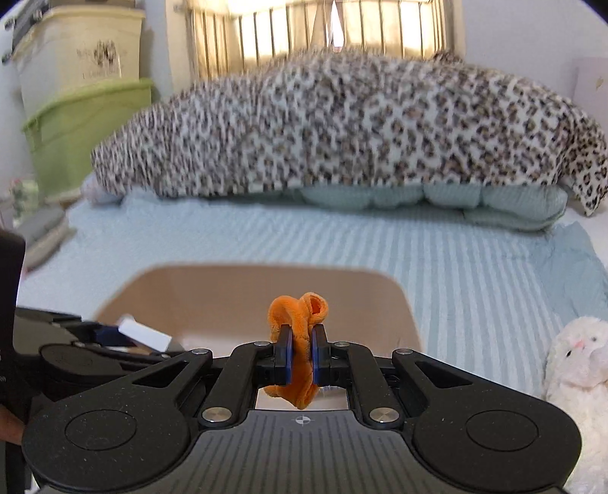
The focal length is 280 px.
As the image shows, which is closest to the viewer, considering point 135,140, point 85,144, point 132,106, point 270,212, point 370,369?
point 370,369

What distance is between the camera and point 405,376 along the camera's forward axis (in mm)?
76

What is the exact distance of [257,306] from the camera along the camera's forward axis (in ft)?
1.03

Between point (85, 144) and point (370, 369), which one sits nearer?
point (370, 369)

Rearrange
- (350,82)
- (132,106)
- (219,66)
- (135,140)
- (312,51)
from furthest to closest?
1. (219,66)
2. (312,51)
3. (132,106)
4. (135,140)
5. (350,82)

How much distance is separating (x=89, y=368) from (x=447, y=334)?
0.37 meters

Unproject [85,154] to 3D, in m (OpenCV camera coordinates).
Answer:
(-0.935, -0.489, 0.887)

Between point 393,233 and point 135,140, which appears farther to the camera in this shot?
point 135,140

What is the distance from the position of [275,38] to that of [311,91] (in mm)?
1492

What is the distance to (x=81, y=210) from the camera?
84.1 centimetres

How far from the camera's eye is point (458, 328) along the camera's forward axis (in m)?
0.33

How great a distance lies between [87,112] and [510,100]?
4.741ft

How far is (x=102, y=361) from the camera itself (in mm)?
123

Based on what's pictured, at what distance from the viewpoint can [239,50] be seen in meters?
1.53

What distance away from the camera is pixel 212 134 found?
640 millimetres

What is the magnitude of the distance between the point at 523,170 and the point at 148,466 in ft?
2.12

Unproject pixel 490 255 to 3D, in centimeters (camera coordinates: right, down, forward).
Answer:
(35.5, -2.2, 45.5)

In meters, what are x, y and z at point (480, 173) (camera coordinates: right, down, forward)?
(0.356, -0.188, 0.467)

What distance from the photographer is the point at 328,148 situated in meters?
0.56

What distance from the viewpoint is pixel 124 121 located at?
1.05m

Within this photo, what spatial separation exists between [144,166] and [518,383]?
0.97 metres

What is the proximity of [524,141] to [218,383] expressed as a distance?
2.066ft

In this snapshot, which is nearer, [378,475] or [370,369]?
[378,475]
